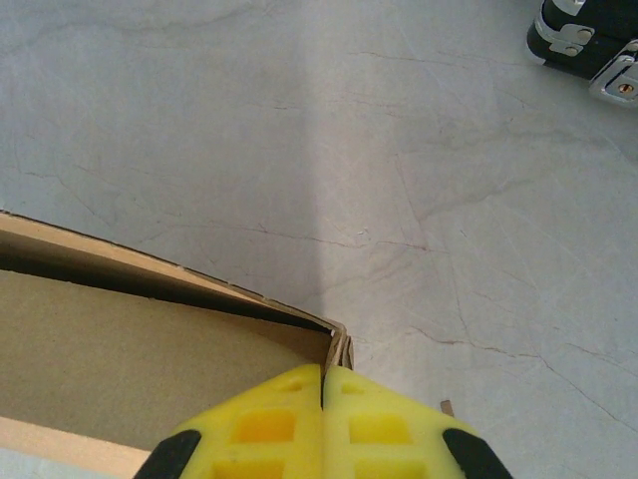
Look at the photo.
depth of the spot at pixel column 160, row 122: 270 millimetres
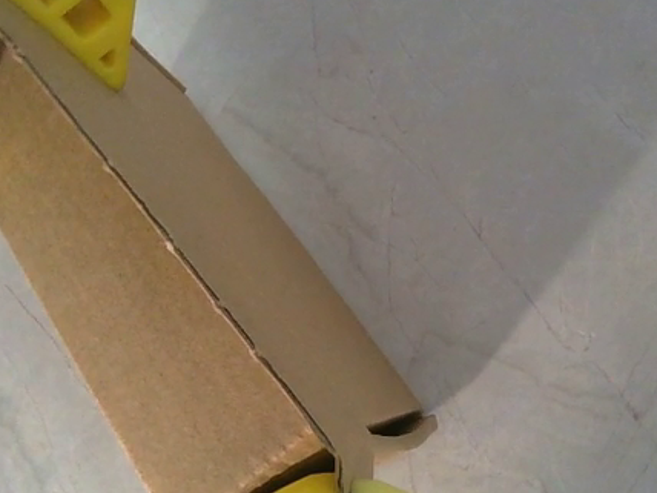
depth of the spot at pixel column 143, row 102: 197 millimetres
